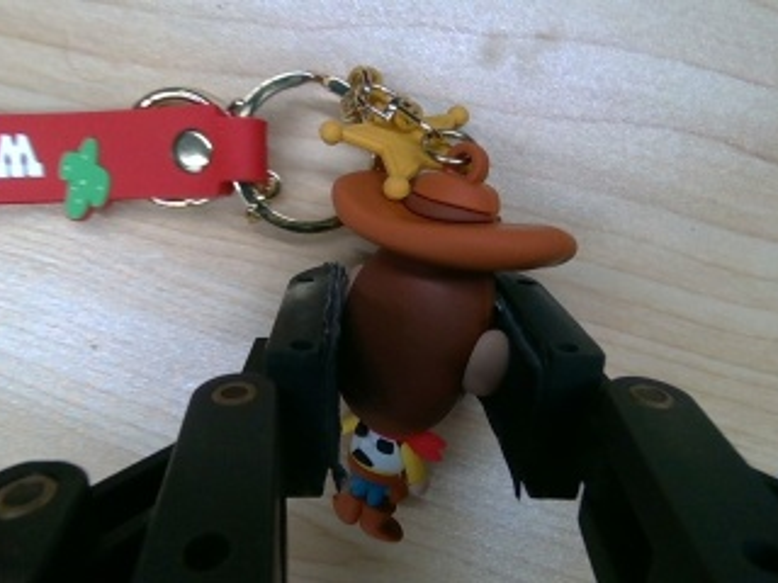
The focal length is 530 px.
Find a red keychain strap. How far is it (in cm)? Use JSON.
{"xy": [164, 151], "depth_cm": 9.7}
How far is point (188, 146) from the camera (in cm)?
9.6
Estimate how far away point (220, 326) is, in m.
0.110
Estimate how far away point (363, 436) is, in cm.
8.5
